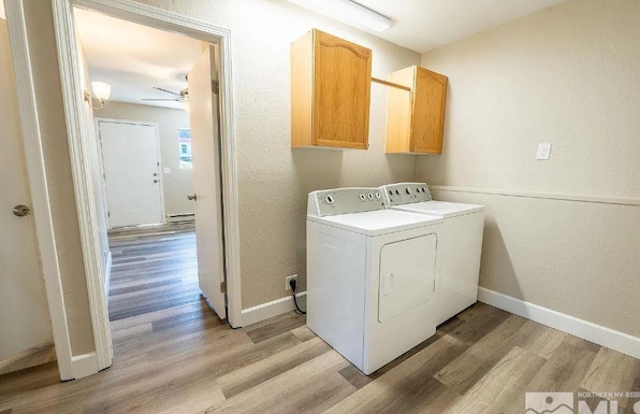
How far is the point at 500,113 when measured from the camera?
7.43 ft

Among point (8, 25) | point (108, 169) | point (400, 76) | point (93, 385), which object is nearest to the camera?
point (8, 25)

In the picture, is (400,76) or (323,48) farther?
(400,76)

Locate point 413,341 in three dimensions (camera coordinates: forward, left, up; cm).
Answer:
(181, -61, -87)

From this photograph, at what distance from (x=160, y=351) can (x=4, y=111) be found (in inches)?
63.3

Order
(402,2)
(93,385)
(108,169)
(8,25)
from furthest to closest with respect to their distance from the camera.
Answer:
1. (108,169)
2. (402,2)
3. (93,385)
4. (8,25)

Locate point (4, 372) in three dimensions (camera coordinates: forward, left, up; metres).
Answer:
(1.55, 1.78, -0.93)

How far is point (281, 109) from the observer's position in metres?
2.01

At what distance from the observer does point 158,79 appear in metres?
3.70

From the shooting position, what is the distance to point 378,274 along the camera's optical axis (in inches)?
59.5

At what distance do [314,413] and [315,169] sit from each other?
1.57m

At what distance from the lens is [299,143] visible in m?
1.98

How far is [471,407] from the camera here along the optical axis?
1.38 m

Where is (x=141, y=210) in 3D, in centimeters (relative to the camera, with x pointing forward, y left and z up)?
(523, 339, -6)

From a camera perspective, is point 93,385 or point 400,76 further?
point 400,76

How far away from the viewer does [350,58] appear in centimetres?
190

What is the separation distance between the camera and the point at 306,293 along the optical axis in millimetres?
2130

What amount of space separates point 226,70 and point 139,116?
4.45 meters

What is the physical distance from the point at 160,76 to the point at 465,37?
3565 mm

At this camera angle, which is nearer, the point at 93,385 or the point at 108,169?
the point at 93,385

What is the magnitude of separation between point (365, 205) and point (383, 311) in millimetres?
796

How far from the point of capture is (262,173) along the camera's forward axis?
1.98 metres

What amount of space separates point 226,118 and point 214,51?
50 cm
